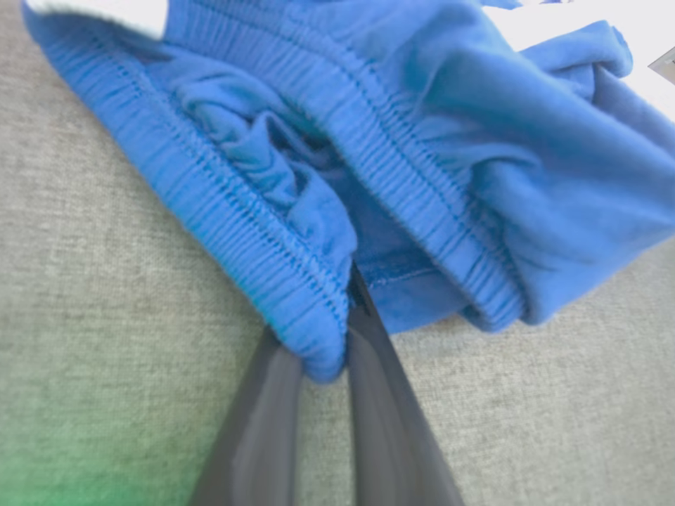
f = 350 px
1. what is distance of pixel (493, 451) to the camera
Maybe 9.7 cm.
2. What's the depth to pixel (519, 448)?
Maybe 10.2 cm.
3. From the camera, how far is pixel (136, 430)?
6.3 cm or so.
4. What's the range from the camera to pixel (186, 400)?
It's 6.8 cm away.
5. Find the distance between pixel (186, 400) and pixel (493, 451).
That's roughly 8.2 cm.
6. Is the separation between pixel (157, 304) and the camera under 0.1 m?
yes
